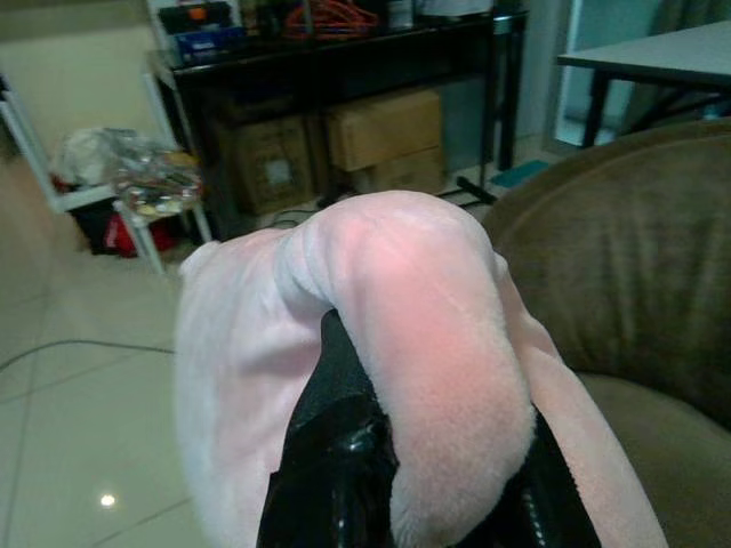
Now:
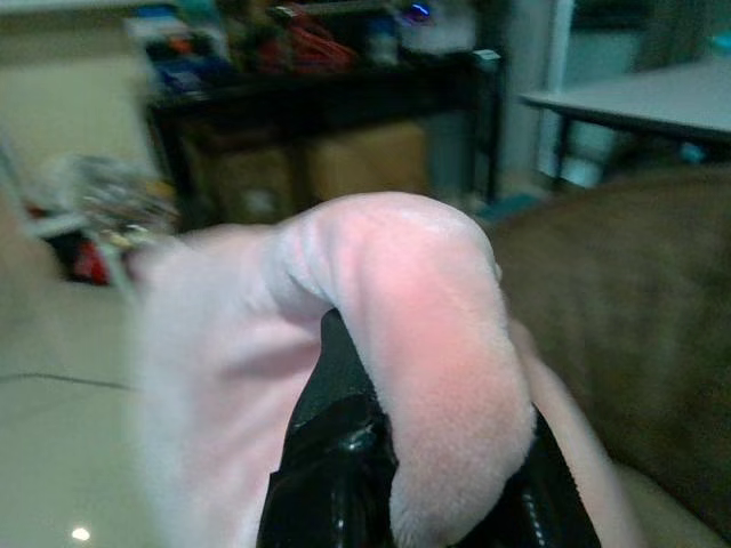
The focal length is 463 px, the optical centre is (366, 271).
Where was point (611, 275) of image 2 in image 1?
[658, 219]
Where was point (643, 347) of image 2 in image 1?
[688, 285]
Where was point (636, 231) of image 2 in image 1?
[683, 177]
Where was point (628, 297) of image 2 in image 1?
[675, 239]
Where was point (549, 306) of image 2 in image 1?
[599, 250]
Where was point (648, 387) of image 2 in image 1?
[691, 322]
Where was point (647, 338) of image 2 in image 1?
[691, 276]
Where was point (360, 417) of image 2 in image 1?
on the gripper
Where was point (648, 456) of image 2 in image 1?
[688, 385]
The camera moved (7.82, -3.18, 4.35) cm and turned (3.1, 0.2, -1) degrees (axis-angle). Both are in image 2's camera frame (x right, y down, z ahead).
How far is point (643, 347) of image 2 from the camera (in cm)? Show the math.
In image 1: (688, 285)
Lens distortion: small
Corrected for the turn = (688, 285) rotated by (-3.1, -0.2, 1) degrees = (686, 316)
Parallax in x = 686 - 643 = 43 px
Pixels from centre = 686 - 366 = 320 px
Depth = (focal length · move right - pixels from centre · move ahead) / parallax = (463 · 7.82 - 320 · 4.35) / 43 = (3620.66 - 1392) / 43 = 2228.66 / 43 = 51.8 cm
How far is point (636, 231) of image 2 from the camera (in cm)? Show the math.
In image 1: (683, 177)
Lens distortion: small
Corrected for the turn = (683, 177) rotated by (-3.1, -0.2, 1) degrees = (679, 208)
Parallax in x = 679 - 636 = 43 px
Pixels from centre = 679 - 366 = 313 px
Depth = (focal length · move right - pixels from centre · move ahead) / parallax = (463 · 7.82 - 313 · 4.35) / 43 = (3620.66 - 1361.55) / 43 = 2259.11 / 43 = 52.5 cm
